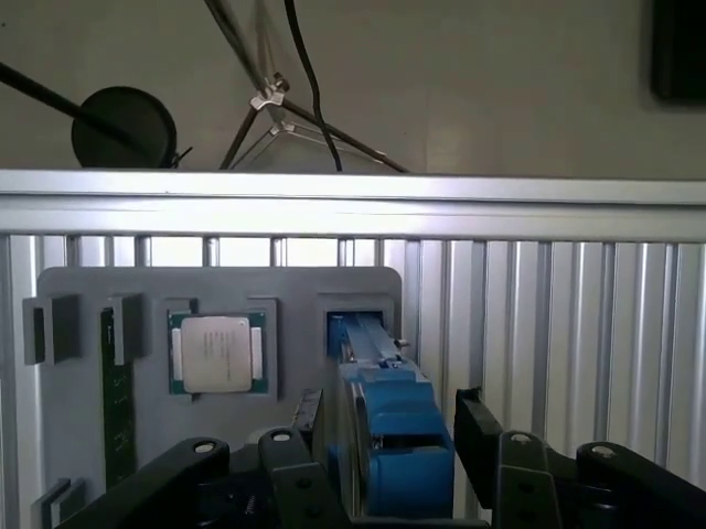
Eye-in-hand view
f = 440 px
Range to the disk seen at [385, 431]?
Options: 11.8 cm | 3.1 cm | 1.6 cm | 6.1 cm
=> 11.8 cm
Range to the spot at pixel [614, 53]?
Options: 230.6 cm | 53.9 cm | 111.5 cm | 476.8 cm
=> 111.5 cm
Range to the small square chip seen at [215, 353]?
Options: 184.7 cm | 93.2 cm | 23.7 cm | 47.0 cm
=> 23.7 cm
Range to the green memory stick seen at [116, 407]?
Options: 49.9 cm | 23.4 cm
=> 23.4 cm
